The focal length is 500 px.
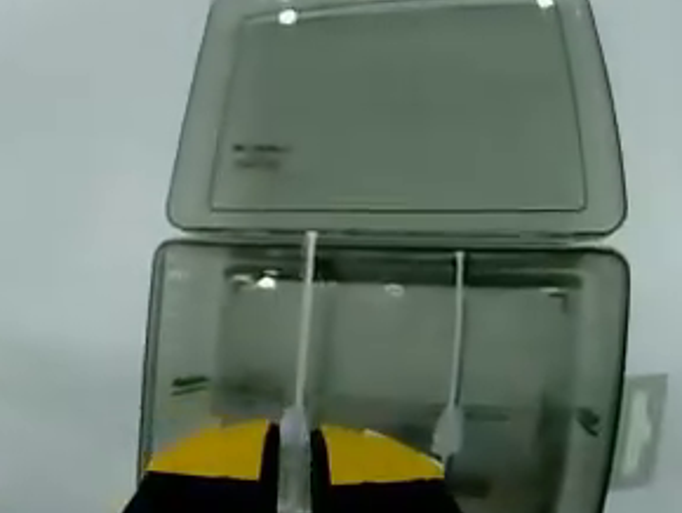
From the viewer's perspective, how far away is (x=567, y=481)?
0.167m

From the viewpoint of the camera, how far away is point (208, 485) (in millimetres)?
84

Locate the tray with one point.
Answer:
[182,361]

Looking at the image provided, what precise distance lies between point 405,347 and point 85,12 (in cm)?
28.4

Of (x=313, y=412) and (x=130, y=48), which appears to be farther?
(x=130, y=48)

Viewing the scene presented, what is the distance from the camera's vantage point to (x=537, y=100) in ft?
0.544

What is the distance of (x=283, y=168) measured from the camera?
18.4cm

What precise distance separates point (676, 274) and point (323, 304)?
14.6cm

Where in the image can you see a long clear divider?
(299, 337)

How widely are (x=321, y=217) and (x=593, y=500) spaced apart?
134mm

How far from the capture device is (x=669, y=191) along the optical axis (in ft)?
0.558

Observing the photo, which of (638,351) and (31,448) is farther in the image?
(31,448)

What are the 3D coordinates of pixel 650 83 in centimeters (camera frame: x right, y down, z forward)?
(13.6, -7.0, 17.6)

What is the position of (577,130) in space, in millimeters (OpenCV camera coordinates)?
(85, -42, 159)

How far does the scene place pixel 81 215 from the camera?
0.794 feet

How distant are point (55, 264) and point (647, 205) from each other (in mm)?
291

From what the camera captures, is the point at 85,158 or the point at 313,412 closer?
the point at 313,412

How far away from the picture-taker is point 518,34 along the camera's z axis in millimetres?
172

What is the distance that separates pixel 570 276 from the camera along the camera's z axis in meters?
0.177
